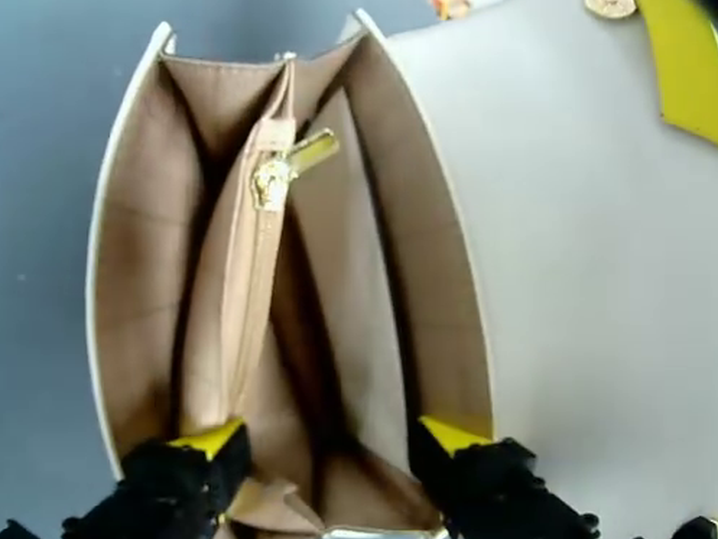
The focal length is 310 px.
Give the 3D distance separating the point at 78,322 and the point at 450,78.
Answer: 19.8 in.
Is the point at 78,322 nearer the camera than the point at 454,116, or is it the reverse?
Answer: The point at 78,322.
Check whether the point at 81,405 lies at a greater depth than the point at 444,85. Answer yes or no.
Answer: No.
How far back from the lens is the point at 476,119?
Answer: 15.0 in.
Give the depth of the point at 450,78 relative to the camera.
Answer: 15.1 in.
